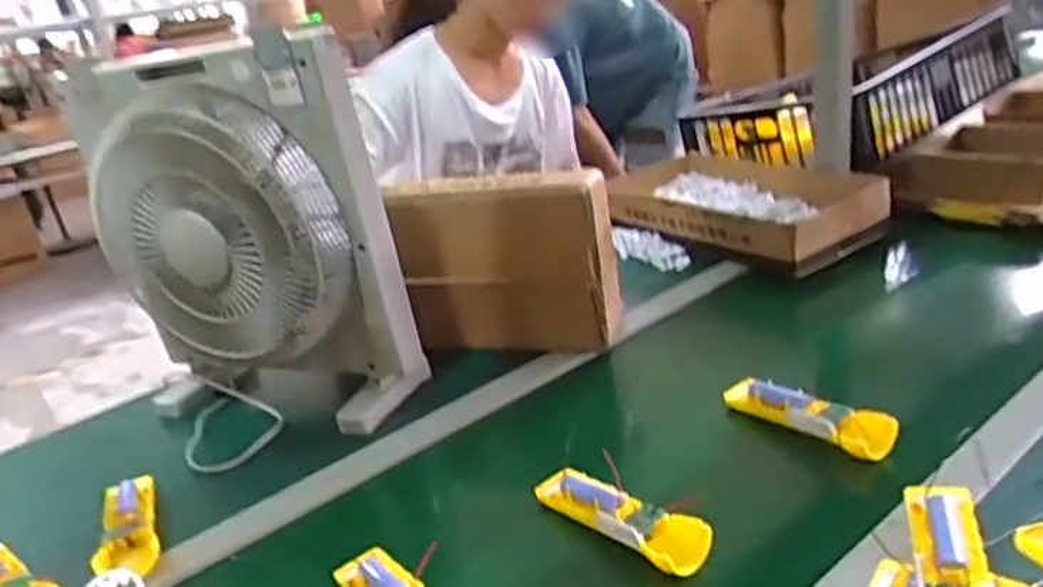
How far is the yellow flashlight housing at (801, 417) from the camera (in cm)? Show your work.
Opposite edges: (722, 394), (895, 442)
Physical size ≈ 17.3 cm
Size in the image = sqrt((895 - 722)^2 + (442 - 394)^2) = 180 px
Focal length ≈ 810 px
Depth = focal length * physical size / size in the image = 810 * 17.3 / 180 = 77.8 cm
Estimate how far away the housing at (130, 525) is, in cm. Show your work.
Opposite edges: (141, 475), (141, 576)
Physical size ≈ 9.5 cm
Size in the image = 576 - 475 = 101 px
Depth = focal length * physical size / size in the image = 810 * 9.5 / 101 = 76.2 cm
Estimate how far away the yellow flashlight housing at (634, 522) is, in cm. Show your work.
Opposite edges: (534, 487), (708, 555)
Physical size ≈ 15.8 cm
Size in the image = sqrt((708 - 534)^2 + (555 - 487)^2) = 187 px
Depth = focal length * physical size / size in the image = 810 * 15.8 / 187 = 68.4 cm
